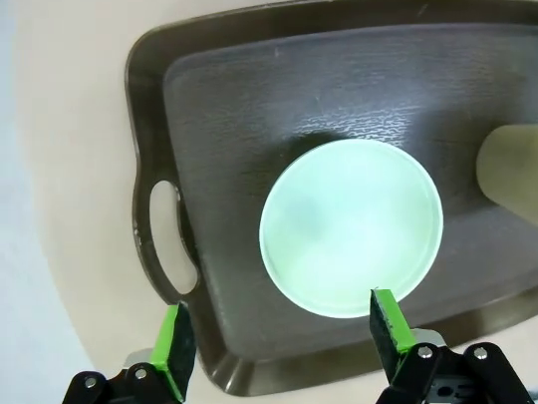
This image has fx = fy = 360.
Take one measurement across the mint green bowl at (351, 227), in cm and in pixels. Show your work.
Actual size ≈ 11.4 cm
Edge pixels: (265, 266), (435, 188)
Size in pixels = √((435 − 265)² + (266 − 188)²) = 187 px
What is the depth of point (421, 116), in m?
0.26
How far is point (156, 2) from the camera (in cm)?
22.4
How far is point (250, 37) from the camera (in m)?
0.23
